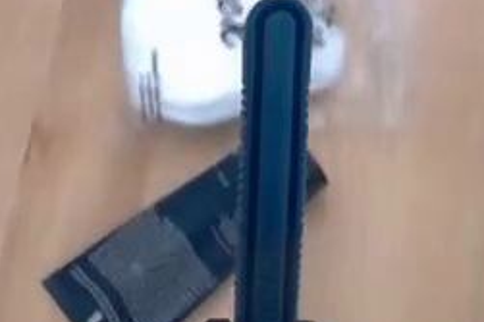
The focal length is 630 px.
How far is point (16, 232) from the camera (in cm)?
23.4
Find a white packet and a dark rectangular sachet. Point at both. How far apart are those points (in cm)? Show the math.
White packet: at (220, 8), depth ≈ 21.6 cm
Dark rectangular sachet: at (178, 261), depth ≈ 21.0 cm
Difference in the image plane ≈ 8.9 cm
Depth difference = 21.6 - 21.0 = 0.6 cm
Straight-line distance = sqrt(difference in the image plane^2 + depth difference^2) = sqrt(8.9^2 + 0.6^2) = 8.9 cm
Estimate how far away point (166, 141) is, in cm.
23.3
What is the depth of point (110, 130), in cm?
23.7
